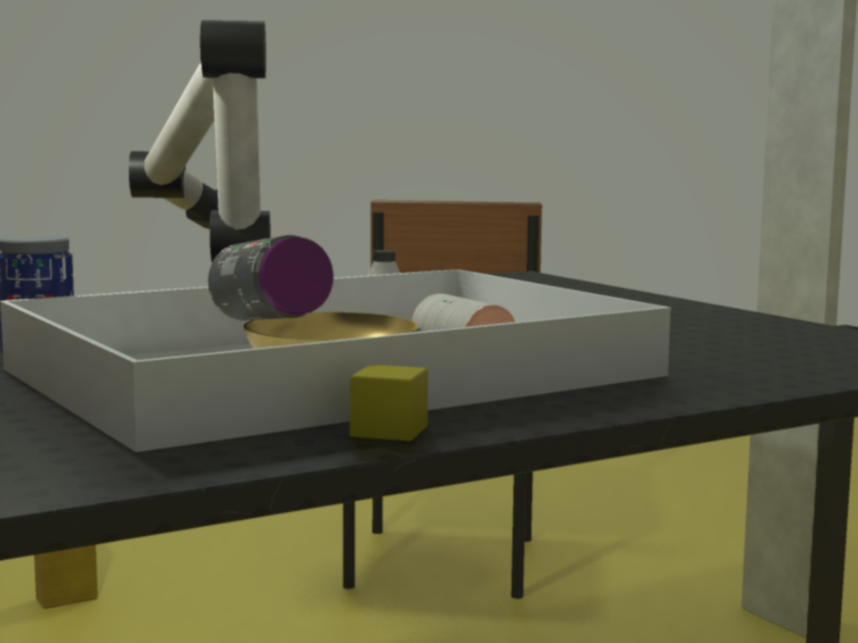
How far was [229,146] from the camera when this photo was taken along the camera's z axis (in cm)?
163.8

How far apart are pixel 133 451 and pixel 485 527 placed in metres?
2.268

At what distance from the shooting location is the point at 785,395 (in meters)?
1.245

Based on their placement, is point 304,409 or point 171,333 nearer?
point 304,409

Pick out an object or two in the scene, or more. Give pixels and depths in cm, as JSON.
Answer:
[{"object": "jar", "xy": [271, 279], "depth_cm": 122.8}]

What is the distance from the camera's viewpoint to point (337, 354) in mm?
1101

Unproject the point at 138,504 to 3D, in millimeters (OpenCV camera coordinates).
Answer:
(-208, 131, 884)

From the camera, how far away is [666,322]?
1.324 meters

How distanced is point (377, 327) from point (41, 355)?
377 millimetres

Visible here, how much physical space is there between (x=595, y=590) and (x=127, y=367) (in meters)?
1.955

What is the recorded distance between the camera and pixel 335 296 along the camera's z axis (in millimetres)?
1547

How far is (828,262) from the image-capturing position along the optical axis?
7.881ft

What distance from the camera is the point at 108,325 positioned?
4.555ft

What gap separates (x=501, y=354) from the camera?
3.953 feet

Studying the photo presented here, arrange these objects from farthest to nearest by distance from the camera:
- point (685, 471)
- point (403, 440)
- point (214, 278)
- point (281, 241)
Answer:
point (685, 471) → point (214, 278) → point (281, 241) → point (403, 440)

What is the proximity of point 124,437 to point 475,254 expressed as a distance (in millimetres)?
2030

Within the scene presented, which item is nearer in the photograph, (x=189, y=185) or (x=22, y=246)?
(x=22, y=246)

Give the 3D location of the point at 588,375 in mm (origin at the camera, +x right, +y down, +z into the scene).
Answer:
(165, 56, 1272)
